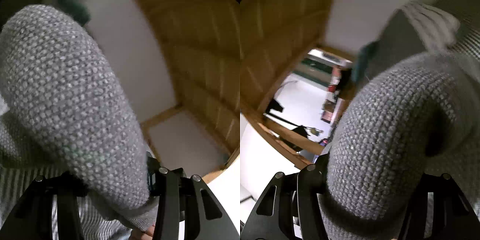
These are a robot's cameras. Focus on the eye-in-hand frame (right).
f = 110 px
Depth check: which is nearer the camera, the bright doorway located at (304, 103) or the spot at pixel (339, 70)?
The spot at pixel (339, 70), by the look of it.
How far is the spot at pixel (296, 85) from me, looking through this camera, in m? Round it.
I'd say 2.37 m.
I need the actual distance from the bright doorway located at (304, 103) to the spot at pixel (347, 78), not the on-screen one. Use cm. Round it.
Roughly 147 cm in a straight line.
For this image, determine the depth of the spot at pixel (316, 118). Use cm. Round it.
233 cm.
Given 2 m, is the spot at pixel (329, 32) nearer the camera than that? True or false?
true
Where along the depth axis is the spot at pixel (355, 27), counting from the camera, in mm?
It's roughly 961 mm from the lens.
